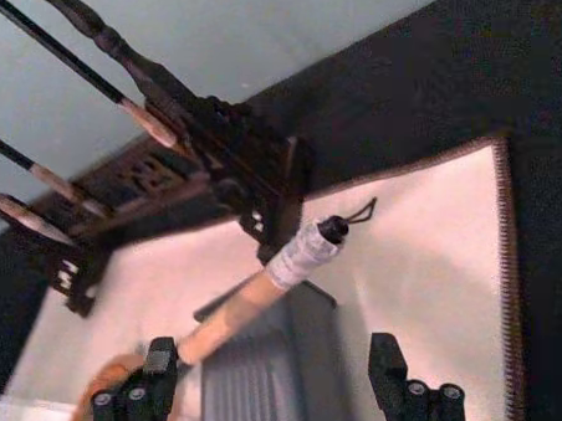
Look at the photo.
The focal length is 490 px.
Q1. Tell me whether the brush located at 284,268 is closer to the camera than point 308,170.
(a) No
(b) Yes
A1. b

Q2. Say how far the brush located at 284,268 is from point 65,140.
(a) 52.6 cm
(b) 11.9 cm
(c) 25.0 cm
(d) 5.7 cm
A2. a

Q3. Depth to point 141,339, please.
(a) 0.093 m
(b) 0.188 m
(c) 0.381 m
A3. c

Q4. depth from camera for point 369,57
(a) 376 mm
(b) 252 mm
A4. a

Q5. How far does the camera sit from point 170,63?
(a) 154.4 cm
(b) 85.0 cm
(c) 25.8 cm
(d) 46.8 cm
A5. d

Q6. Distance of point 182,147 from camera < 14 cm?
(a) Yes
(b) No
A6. b

